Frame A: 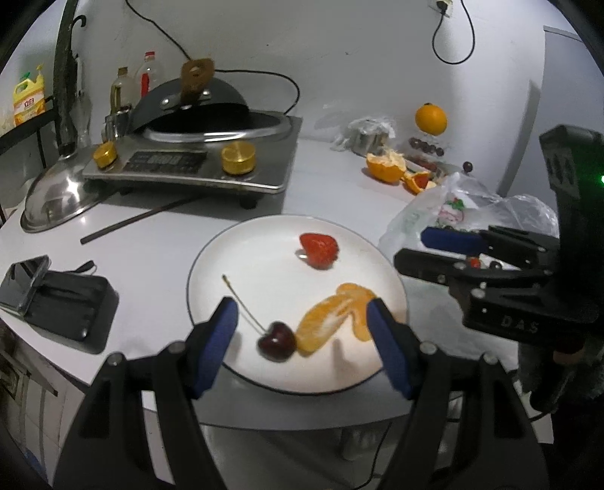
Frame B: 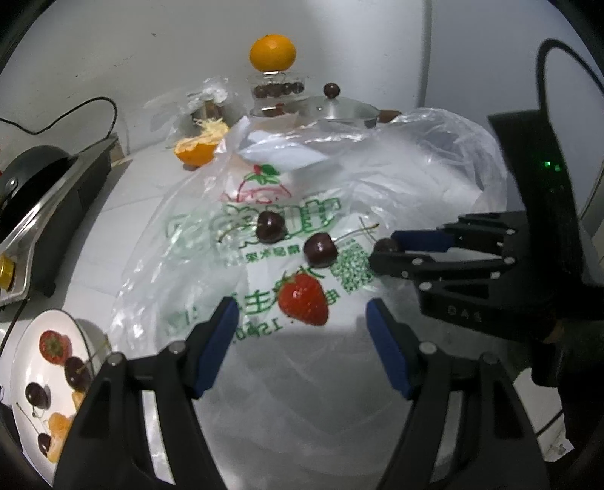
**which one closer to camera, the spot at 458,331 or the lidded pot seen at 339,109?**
the spot at 458,331

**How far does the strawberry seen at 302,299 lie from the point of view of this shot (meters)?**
0.149 m

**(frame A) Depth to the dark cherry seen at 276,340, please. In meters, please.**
0.144 m

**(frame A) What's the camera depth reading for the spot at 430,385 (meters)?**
0.055 m

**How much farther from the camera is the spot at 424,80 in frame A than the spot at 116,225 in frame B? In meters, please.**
0.278 m

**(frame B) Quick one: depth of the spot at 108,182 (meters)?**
0.353 m

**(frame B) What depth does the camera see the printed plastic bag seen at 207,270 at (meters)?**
0.187 m

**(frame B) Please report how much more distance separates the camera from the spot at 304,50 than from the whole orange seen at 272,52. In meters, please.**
0.126 m

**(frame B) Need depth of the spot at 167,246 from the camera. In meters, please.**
0.163 m

